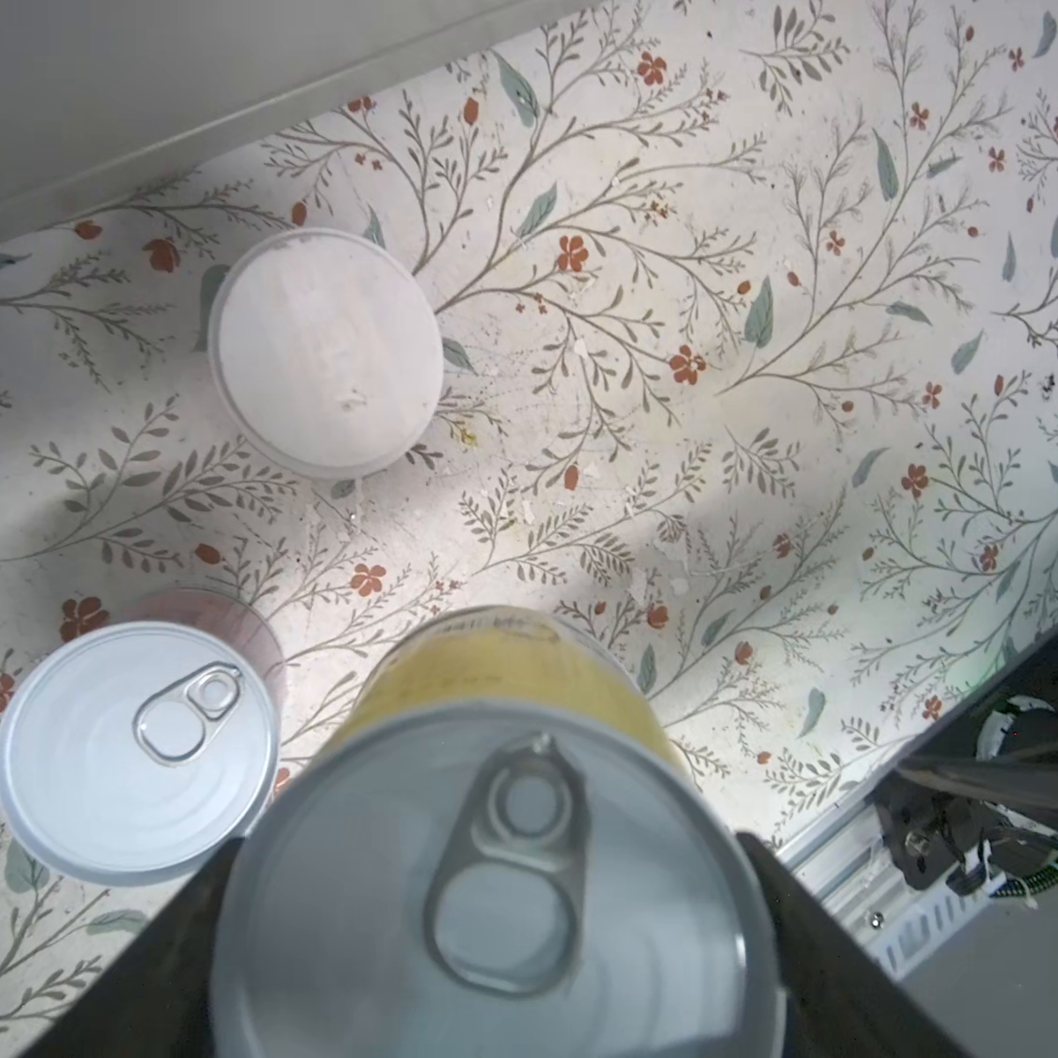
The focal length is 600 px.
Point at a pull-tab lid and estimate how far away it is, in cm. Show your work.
Location: (135, 758)
Opposite edges: (135, 622), (135, 884)
Size in pixels = 884 - 622 = 262 px
Real size ≈ 7.4 cm
Depth = focal length · real size / size in pixels = 600 · 7.4 / 262 = 16.9 cm
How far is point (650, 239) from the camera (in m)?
0.28
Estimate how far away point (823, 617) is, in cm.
32.8
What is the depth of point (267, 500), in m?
0.24
